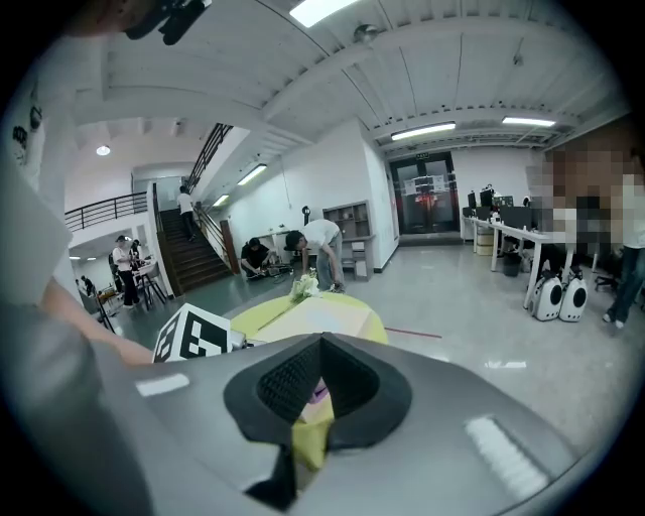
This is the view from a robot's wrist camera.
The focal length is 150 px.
What is the distance between the camera and the table at 349,324, in cm? Round it. Write numbers in words.
=> thirty-eight centimetres
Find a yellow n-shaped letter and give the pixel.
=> not in frame
